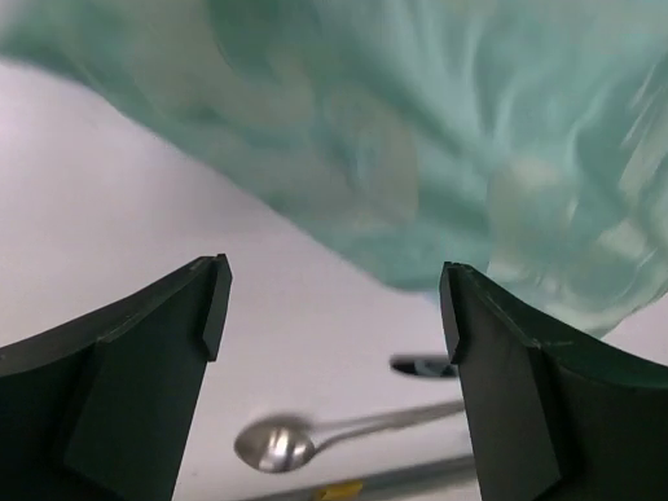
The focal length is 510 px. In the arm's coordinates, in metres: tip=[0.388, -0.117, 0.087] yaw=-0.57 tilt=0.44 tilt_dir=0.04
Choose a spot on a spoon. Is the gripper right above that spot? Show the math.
Spoon: at (278, 443)
Where the gripper would land: (274, 159)
Offset right in the image ~ -0.015 m
Offset up in the image ~ -0.209 m
Image right, in the arm's axes = (cos(yaw), sin(yaw)) = (cos(-0.57), sin(-0.57)) = (0.842, -0.540)
Image up, in the arm's axes = (-sin(yaw), cos(yaw)) = (0.540, 0.842)
Move = offset right * image right + offset up * image up = -0.015 * (0.842, -0.540) + (-0.209) * (0.540, 0.842) = (-0.125, -0.168) m
Target = tip + move = (0.388, -0.117) + (-0.125, -0.168) = (0.263, -0.285) m
Distance to move = sqrt((-0.125)**2 + (-0.168)**2) = 0.209 m
Lined up (within 0.02 m)? 0.209 >= 0.02, so no
